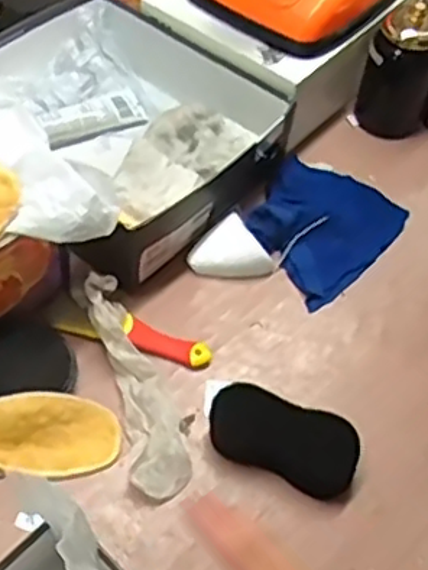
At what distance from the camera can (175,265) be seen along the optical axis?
2.697ft

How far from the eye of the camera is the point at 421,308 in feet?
2.725

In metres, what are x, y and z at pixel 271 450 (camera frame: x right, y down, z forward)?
(0.049, 0.142, 0.705)

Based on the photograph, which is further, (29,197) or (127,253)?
(127,253)

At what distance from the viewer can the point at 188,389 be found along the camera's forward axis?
748 mm

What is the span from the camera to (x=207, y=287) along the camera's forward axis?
32.51 inches

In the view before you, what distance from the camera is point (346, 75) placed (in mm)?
941

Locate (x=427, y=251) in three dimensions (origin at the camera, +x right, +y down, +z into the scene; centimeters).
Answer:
(22.5, -3.6, 87.0)

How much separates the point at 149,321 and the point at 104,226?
0.136m

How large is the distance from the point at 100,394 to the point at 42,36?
45.2 centimetres

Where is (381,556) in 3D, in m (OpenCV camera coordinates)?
(0.134, 0.219, 0.672)

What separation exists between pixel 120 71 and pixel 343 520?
0.589 m

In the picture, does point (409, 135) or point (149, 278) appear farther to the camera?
point (409, 135)

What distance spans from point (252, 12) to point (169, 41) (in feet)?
0.349

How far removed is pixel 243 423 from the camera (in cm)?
70.8

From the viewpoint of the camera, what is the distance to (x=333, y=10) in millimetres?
882

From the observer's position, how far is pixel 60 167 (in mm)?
663

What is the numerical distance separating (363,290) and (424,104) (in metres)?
0.264

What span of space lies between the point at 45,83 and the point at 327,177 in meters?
0.340

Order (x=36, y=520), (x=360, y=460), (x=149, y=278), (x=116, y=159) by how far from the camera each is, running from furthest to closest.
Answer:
(x=116, y=159) → (x=149, y=278) → (x=360, y=460) → (x=36, y=520)

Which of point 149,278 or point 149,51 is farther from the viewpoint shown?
point 149,51

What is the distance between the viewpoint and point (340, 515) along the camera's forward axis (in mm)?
695

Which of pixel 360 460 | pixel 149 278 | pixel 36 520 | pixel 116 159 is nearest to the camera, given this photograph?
pixel 36 520
